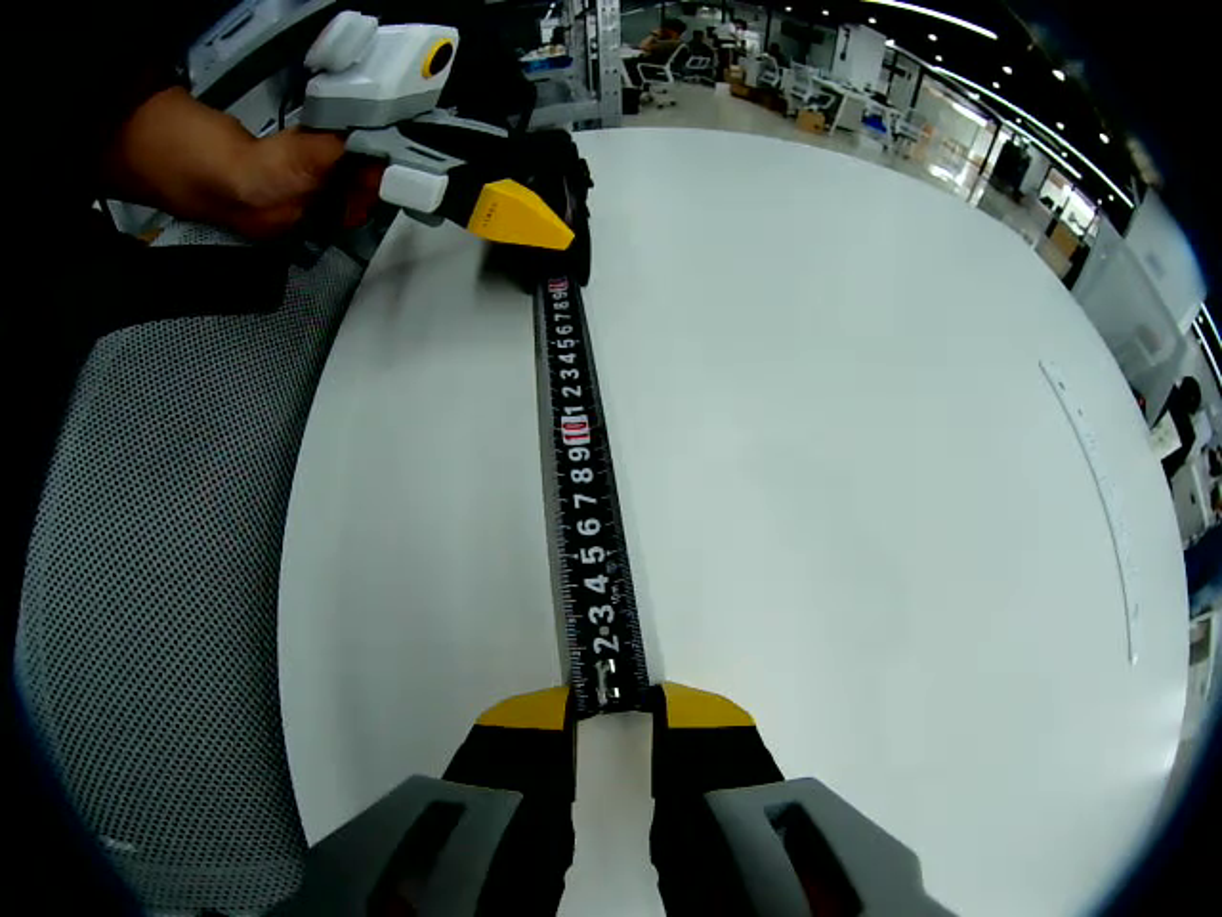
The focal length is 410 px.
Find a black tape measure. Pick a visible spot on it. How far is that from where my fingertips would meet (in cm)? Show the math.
Where the fingertips would meet: at (627, 670), depth ≈ 12.5 cm
Black tape measure: at (592, 572), depth ≈ 12.2 cm
Ahead = object depth - fingertip depth = 12.2 - 12.5 = -0.3 cm
Right of the fingertips ≈ -1.1 cm
Down from the fingertips ≈ -3.5 cm
Distance = sqrt(ahead^2 + right^2 + down^2) = sqrt((-0.3)^2 + (-1.1)^2 + (-3.5)^2) = 3.7 cm
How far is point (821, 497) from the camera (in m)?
0.154
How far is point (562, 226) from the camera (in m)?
0.167
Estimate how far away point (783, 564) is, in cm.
14.3
